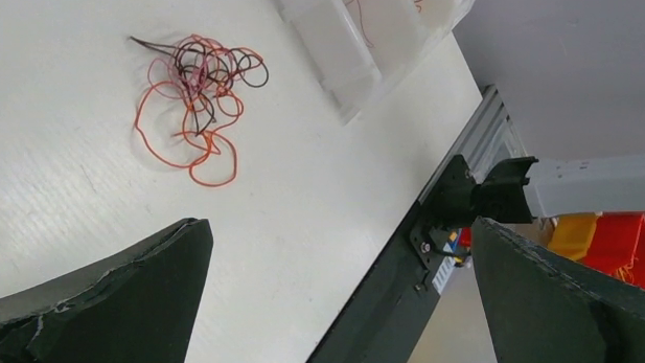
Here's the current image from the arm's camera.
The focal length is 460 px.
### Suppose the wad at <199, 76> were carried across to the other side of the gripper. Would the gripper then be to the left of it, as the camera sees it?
yes

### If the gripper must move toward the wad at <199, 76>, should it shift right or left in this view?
left

